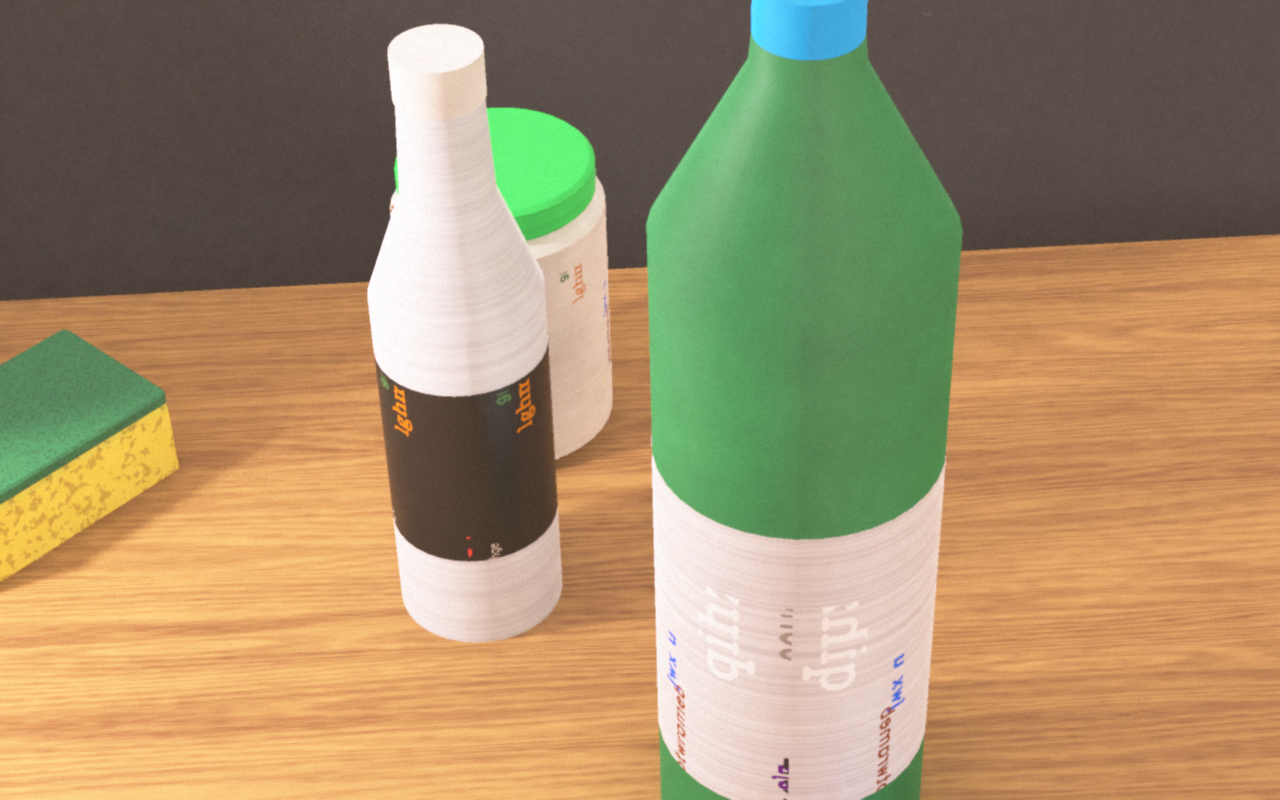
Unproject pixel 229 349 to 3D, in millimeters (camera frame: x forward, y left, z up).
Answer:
(1013, 174, 21)

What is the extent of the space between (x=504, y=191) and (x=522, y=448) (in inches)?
4.29

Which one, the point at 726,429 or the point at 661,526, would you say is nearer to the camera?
the point at 726,429

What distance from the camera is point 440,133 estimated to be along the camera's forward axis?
753mm

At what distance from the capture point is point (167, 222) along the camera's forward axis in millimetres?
1087

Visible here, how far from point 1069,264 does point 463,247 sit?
36.6 cm

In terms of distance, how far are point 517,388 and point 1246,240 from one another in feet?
1.33

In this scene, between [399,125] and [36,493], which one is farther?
[36,493]

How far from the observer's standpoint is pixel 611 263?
1.11 metres

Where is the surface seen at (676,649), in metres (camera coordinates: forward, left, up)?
(0.738, -0.011, -0.077)

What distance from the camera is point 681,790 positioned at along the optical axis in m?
0.78

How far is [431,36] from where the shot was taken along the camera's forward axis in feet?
2.48

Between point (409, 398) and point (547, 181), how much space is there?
12.0cm

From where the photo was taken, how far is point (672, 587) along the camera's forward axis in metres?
0.72

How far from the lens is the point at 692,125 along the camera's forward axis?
1071 millimetres

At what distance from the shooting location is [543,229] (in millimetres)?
878

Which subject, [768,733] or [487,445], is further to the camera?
[487,445]

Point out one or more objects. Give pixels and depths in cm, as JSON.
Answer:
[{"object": "bottle", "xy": [799, 426], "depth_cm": 65.5}]
